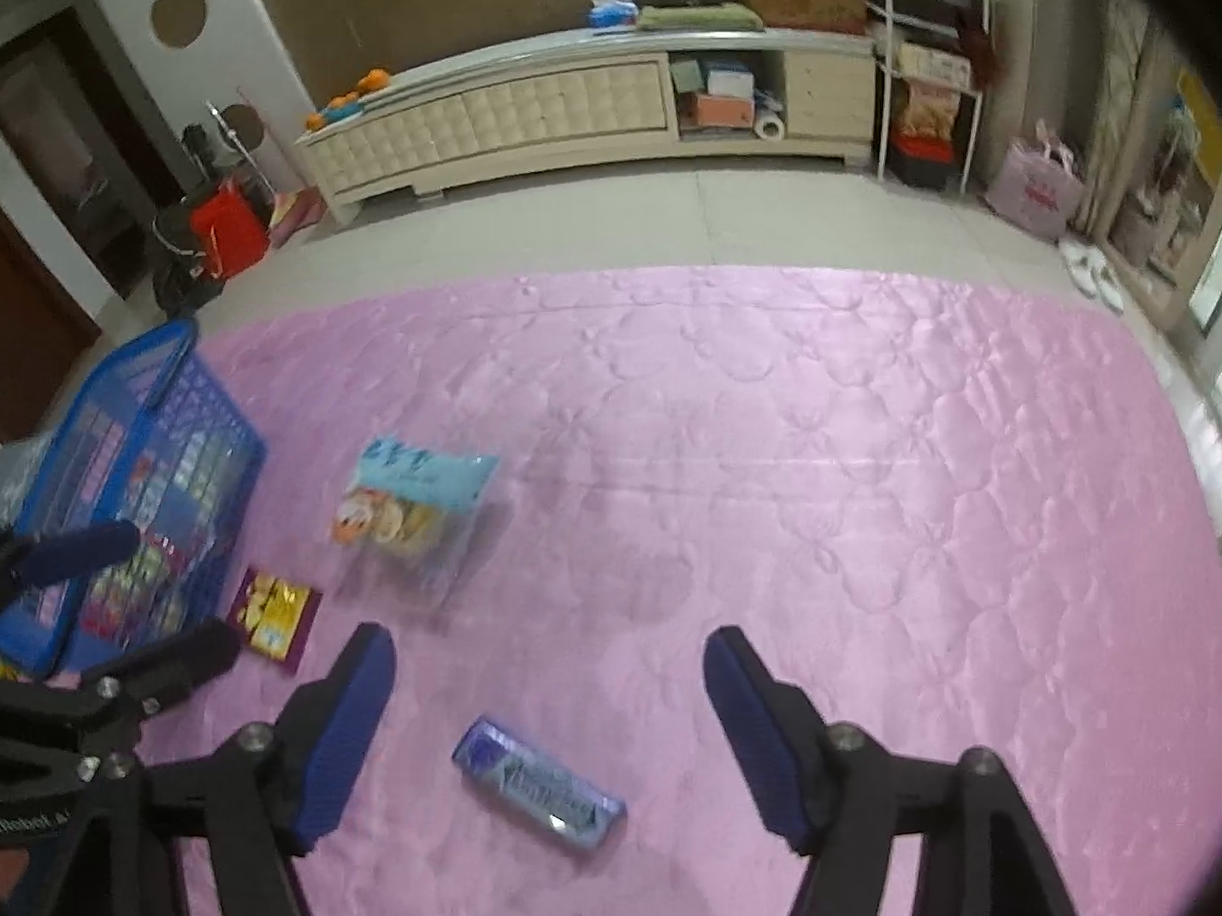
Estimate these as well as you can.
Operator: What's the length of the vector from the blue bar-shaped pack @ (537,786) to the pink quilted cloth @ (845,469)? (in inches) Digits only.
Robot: 9.0
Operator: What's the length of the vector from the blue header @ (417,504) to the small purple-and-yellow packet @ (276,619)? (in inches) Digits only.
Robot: 5.0
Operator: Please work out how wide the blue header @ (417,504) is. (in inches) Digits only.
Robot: 3.0
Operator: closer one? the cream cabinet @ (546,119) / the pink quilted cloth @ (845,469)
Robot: pink quilted cloth
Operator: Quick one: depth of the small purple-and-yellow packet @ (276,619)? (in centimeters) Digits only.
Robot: 29.1
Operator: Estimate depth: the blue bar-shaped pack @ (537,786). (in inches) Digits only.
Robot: 7.9
